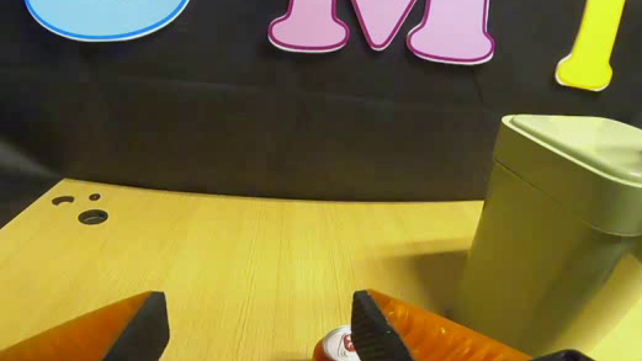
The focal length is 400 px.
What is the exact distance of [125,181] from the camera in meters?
0.66

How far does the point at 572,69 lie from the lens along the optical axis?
0.59 metres

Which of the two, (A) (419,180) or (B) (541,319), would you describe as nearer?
(B) (541,319)

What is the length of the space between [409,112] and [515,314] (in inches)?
15.82

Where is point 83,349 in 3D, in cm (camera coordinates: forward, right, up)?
(9.8, -7.1, -6.5)

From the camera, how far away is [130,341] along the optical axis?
4.38 inches

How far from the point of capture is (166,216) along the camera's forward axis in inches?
24.71

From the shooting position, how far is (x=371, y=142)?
2.141 feet

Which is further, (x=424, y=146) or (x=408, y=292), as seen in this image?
(x=424, y=146)

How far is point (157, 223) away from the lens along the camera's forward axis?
0.60m

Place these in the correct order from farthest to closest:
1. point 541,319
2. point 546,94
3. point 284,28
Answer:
point 546,94 → point 284,28 → point 541,319

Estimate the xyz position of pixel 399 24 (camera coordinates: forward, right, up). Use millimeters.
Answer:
(538, 125, 258)

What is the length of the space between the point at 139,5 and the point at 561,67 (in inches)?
28.02

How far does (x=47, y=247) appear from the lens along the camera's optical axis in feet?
1.59

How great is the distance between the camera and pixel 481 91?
60.1cm

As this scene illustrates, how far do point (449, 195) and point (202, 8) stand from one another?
22.25 inches

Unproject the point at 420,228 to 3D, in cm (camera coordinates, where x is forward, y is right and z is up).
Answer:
(68.6, 17.8, -10.0)

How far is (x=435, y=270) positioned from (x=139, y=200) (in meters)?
0.52

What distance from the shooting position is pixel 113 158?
62.0 centimetres

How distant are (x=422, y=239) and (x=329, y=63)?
1.184 ft

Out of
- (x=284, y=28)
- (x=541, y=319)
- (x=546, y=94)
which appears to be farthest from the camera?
(x=546, y=94)

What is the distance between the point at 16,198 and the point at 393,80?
2.463ft

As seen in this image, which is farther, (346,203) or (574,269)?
(346,203)
